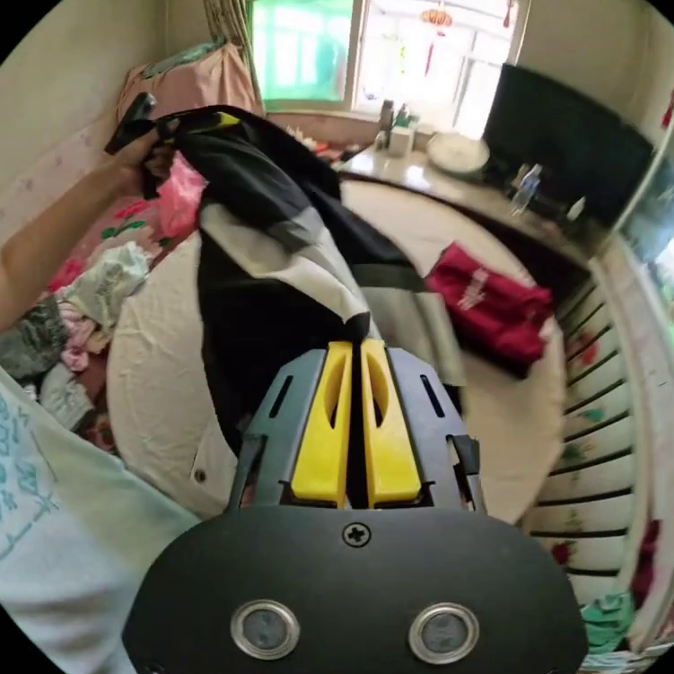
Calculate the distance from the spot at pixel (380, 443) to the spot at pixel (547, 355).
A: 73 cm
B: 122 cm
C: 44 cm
A
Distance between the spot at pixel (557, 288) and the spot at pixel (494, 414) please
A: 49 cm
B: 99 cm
B
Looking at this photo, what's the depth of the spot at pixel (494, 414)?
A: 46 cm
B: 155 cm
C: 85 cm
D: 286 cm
A
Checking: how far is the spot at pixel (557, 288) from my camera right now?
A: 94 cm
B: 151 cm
A
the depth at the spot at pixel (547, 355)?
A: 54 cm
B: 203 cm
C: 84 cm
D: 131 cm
A
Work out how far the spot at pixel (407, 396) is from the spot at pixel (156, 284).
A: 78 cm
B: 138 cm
A
